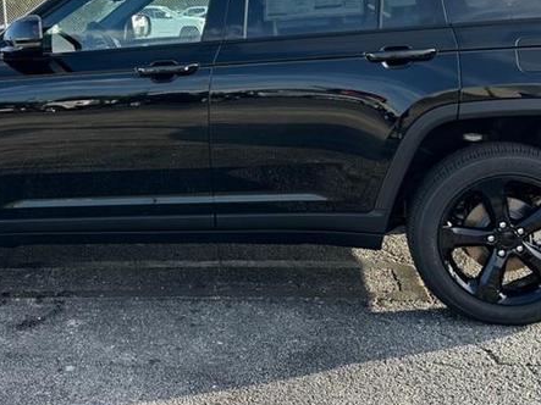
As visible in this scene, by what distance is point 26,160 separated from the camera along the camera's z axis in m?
3.55

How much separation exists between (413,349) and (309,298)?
68 centimetres

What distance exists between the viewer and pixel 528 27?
3401 millimetres

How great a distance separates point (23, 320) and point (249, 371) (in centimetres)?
124

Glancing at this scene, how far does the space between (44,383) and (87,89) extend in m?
1.35

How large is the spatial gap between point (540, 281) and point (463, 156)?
2.25 ft

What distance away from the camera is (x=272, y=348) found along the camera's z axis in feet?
11.2

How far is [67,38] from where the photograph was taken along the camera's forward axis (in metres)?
3.53

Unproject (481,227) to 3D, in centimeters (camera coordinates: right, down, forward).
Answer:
(98, 11, 360)

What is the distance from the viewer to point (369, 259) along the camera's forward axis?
4495 mm

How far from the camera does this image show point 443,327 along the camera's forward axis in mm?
3646

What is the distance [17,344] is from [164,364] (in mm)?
735

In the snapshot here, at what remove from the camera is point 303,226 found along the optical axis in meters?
3.62

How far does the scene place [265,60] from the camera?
11.2ft

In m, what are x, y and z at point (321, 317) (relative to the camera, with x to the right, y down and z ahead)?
(0.24, 0.55, 3.72)

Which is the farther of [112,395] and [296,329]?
[296,329]

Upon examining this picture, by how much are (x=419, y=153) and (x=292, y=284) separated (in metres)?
1.03

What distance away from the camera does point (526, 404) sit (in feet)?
9.93

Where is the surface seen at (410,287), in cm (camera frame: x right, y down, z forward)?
(74, 44, 411)

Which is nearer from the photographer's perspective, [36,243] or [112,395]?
[112,395]
